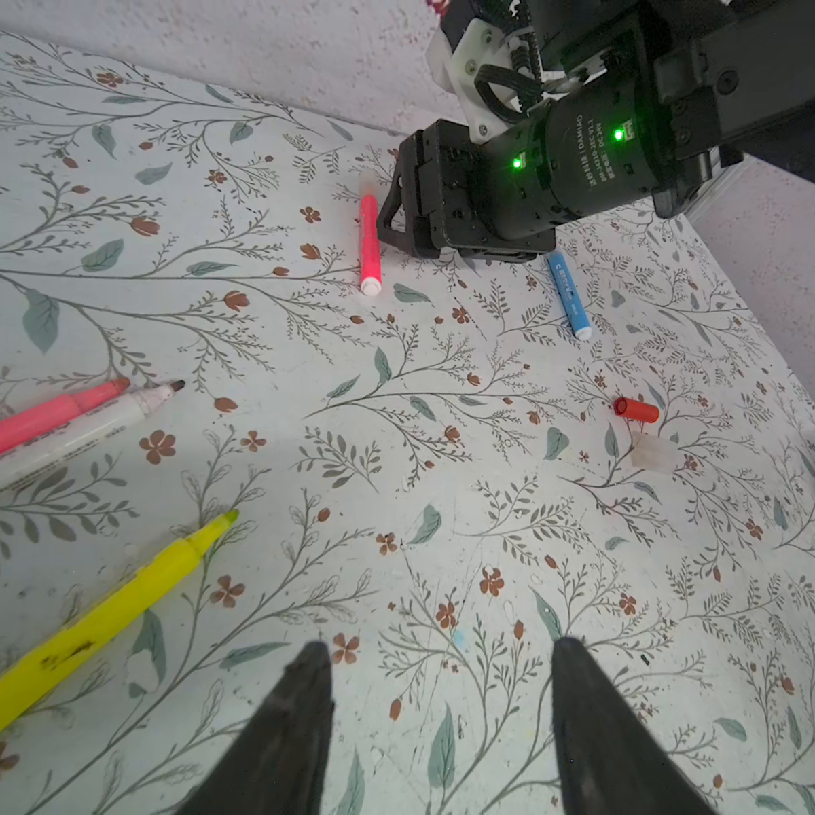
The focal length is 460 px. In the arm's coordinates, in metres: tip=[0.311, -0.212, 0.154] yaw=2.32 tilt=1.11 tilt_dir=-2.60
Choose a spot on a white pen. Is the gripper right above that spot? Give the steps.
White pen: pixel (11, 472)
Spot straight below the gripper: (308, 708)
Gap right in the image ≈ -0.140 m
Gap up in the image ≈ 0.078 m
Image right, in the arm's axes = (cos(yaw), sin(yaw)) = (cos(2.32), sin(2.32)) = (-0.681, 0.732)
Image up, in the arm's axes = (-sin(yaw), cos(yaw)) = (-0.732, -0.681)
Move = gap right * image right + gap up * image up = -0.140 * (-0.681, 0.732) + 0.078 * (-0.732, -0.681) = (0.038, -0.156) m
New position = tip + move = (0.311, -0.212) + (0.038, -0.156) = (0.349, -0.368) m
Distance to move = sqrt(0.038^2 + (-0.156)^2) = 0.161 m
Lined up (within 0.02 m)? 0.161 >= 0.02, so no
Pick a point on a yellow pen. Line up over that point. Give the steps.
Yellow pen: pixel (73, 636)
Spot straight below the gripper: (308, 708)
Gap right in the image ≈ -0.096 m
Gap up in the image ≈ 0.021 m
Image right, in the arm's axes = (cos(yaw), sin(yaw)) = (cos(2.32), sin(2.32)) = (-0.681, 0.732)
Image up, in the arm's axes = (-sin(yaw), cos(yaw)) = (-0.732, -0.681)
Move = gap right * image right + gap up * image up = -0.096 * (-0.681, 0.732) + 0.021 * (-0.732, -0.681) = (0.050, -0.085) m
New position = tip + move = (0.311, -0.212) + (0.050, -0.085) = (0.361, -0.297) m
Distance to move = sqrt(0.050^2 + (-0.085)^2) = 0.099 m
Lined up to begin with (within 0.02 m)? 0.099 >= 0.02, so no
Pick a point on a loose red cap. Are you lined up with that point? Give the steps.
Loose red cap: pixel (636, 409)
Spot straight below the gripper: (308, 708)
Gap right in the image ≈ 0.243 m
Gap up in the image ≈ 0.210 m
Image right, in the arm's axes = (cos(yaw), sin(yaw)) = (cos(2.32), sin(2.32)) = (-0.681, 0.732)
Image up, in the arm's axes = (-sin(yaw), cos(yaw)) = (-0.732, -0.681)
Move = gap right * image right + gap up * image up = 0.243 * (-0.681, 0.732) + 0.210 * (-0.732, -0.681) = (-0.319, 0.035) m
New position = tip + move = (0.311, -0.212) + (-0.319, 0.035) = (-0.008, -0.177) m
Distance to move = sqrt((-0.319)^2 + 0.035^2) = 0.321 m
Lined up (within 0.02 m)? 0.321 >= 0.02, so no
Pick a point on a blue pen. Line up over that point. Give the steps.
Blue pen: pixel (568, 297)
Spot straight below the gripper: (308, 708)
Gap right in the image ≈ 0.195 m
Gap up in the image ≈ 0.323 m
Image right, in the arm's axes = (cos(yaw), sin(yaw)) = (cos(2.32), sin(2.32)) = (-0.681, 0.732)
Image up, in the arm's axes = (-sin(yaw), cos(yaw)) = (-0.732, -0.681)
Move = gap right * image right + gap up * image up = 0.195 * (-0.681, 0.732) + 0.323 * (-0.732, -0.681) = (-0.369, -0.077) m
New position = tip + move = (0.311, -0.212) + (-0.369, -0.077) = (-0.058, -0.289) m
Distance to move = sqrt((-0.369)^2 + (-0.077)^2) = 0.377 m
Lined up to begin with (within 0.02 m)? 0.377 >= 0.02, so no
